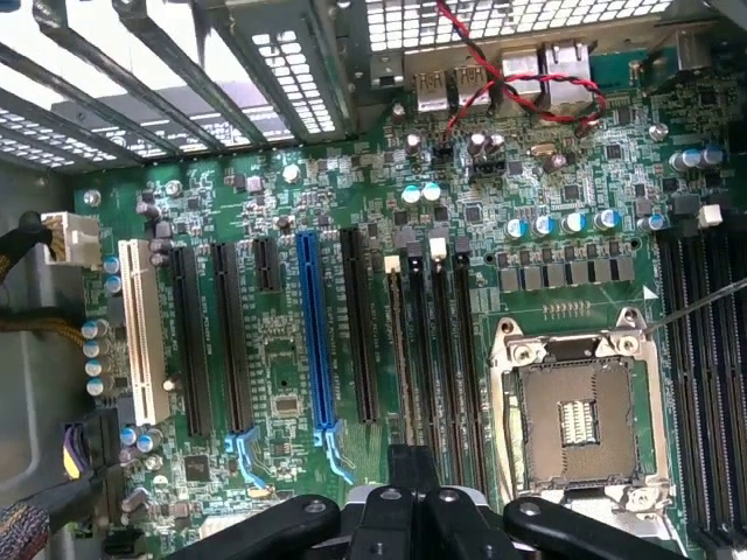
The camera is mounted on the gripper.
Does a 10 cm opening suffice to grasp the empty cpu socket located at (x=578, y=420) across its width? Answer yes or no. yes
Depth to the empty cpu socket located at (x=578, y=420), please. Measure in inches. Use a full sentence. The empty cpu socket located at (x=578, y=420) sits 8.3 in from the camera.
